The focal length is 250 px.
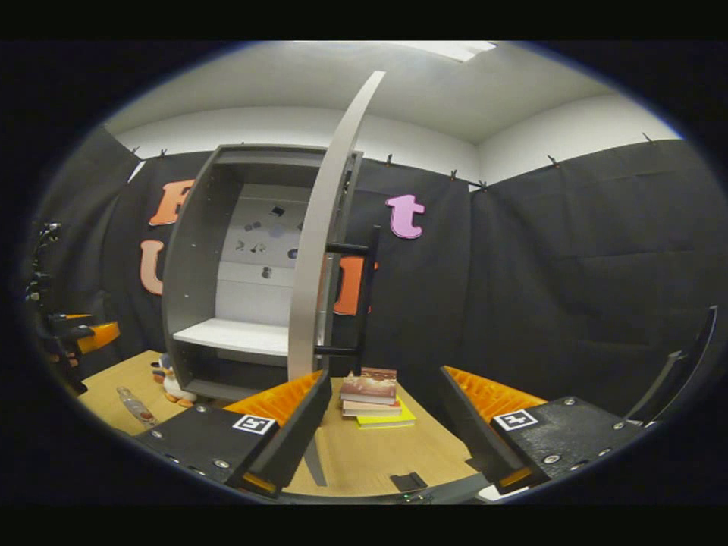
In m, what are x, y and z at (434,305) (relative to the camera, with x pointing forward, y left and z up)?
(1.148, -0.346, -0.181)

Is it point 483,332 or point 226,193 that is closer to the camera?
point 226,193

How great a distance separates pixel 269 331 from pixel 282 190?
1.899 ft

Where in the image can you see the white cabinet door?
(318,250)

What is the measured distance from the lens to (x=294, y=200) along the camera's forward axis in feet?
2.786

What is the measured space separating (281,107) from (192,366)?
234.0 cm

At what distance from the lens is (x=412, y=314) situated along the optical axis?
112.8 centimetres

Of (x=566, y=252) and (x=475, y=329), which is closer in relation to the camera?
(x=566, y=252)

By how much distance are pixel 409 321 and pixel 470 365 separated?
422 mm

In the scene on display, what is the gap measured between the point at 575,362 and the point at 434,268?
83.2 centimetres

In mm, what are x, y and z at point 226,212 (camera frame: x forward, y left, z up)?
(731, 488, 242)

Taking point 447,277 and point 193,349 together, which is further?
point 447,277

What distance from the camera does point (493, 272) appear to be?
106.9 cm

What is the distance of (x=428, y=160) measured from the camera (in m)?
2.074

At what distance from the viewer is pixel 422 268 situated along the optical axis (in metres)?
1.158

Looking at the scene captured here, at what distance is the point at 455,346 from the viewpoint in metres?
1.150

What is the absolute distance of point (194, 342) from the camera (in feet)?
1.600

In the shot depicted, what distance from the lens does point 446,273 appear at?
1176 millimetres
